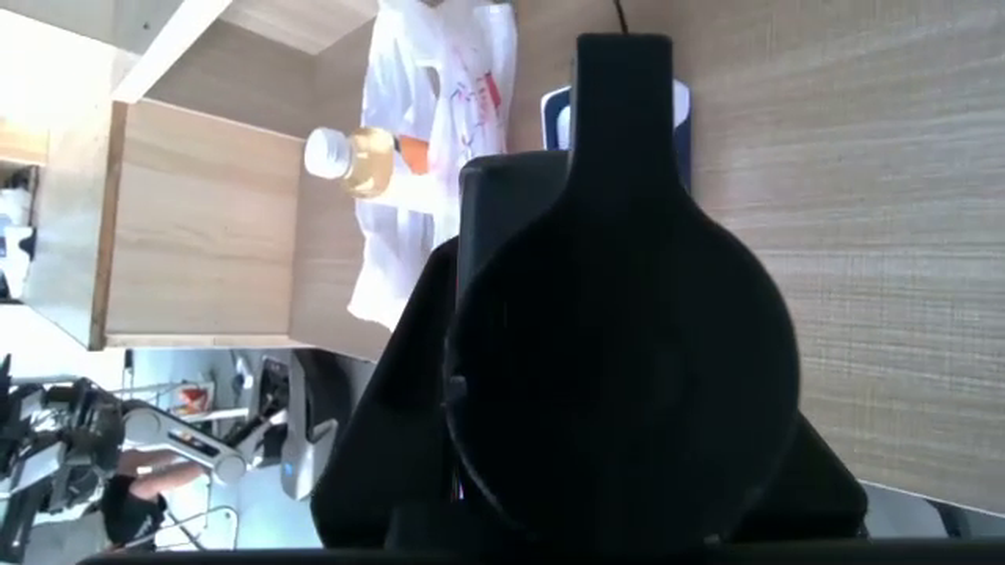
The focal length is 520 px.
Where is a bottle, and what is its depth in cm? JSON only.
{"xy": [374, 162], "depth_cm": 43.8}
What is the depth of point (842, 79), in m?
0.33
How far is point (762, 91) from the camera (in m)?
0.36
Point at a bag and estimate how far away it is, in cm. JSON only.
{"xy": [442, 71], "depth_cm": 46.3}
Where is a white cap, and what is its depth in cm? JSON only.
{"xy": [330, 148], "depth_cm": 41.9}
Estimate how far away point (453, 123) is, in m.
0.46
